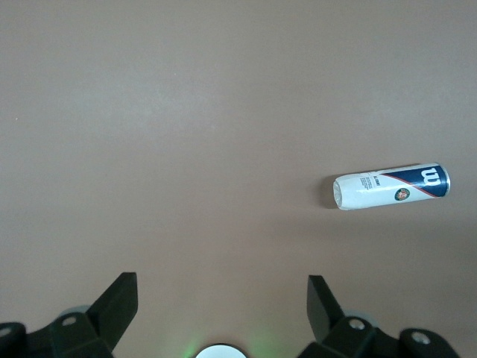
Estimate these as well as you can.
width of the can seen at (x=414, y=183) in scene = 6.8 cm
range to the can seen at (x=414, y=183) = 56.9 cm
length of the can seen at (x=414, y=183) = 22.3 cm
